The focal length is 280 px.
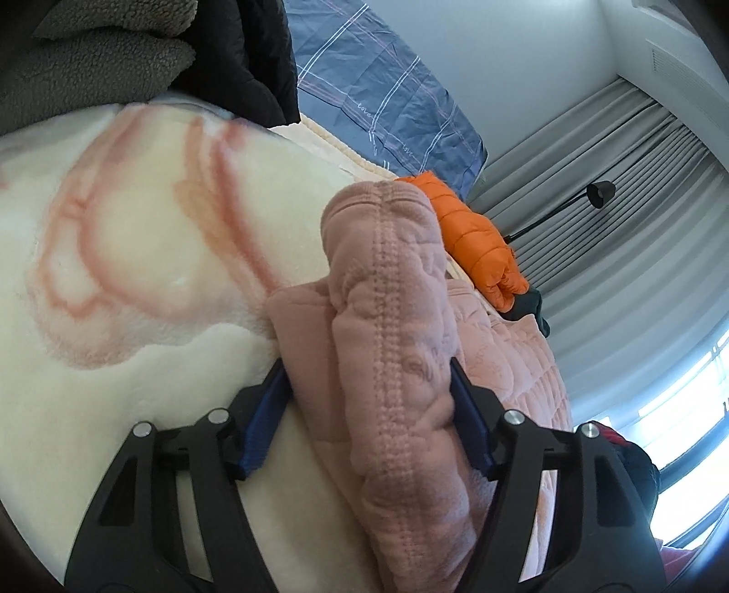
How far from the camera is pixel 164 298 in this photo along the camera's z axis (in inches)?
3.59

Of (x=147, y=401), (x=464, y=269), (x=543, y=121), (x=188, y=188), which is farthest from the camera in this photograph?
(x=543, y=121)

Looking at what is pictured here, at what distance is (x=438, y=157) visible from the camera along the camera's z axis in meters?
1.095

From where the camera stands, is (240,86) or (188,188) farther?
(240,86)

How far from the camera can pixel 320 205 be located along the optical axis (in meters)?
0.232

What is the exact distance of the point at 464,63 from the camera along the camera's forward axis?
0.959m

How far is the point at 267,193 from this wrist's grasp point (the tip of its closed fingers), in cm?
13.5

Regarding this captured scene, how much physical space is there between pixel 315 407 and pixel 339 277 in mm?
49

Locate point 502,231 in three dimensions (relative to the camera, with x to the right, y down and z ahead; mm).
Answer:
(799, -348, 1470)

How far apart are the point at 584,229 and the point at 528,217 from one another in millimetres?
361

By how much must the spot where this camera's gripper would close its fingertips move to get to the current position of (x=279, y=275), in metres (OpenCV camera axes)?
(-0.048, -0.044, 0.021)

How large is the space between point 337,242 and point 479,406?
7.4 cm

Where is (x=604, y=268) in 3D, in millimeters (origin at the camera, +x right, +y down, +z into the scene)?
(1210, -117, 1035)

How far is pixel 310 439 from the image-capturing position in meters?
0.100

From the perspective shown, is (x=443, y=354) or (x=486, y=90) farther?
(x=486, y=90)

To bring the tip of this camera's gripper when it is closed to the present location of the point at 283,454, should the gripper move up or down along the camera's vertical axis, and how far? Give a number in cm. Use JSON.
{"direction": "down", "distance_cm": 2.6}

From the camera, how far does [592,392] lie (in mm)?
962

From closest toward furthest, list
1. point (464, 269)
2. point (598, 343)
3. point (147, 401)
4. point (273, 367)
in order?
point (147, 401), point (273, 367), point (464, 269), point (598, 343)

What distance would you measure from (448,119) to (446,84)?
0.236 metres

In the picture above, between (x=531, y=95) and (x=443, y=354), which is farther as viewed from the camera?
(x=531, y=95)

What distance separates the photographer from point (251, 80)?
0.636ft

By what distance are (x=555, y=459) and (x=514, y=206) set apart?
66.09 inches

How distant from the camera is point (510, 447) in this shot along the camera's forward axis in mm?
64

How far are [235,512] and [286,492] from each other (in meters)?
0.045

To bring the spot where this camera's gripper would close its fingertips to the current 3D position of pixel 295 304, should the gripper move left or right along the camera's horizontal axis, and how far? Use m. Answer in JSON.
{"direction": "left", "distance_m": 0.028}

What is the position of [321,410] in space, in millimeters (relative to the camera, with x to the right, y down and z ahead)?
(-16, 44, 96)

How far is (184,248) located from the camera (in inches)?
4.32
